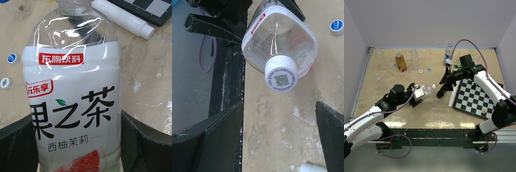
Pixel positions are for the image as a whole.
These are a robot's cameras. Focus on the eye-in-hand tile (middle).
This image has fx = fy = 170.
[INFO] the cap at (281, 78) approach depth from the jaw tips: 15 mm
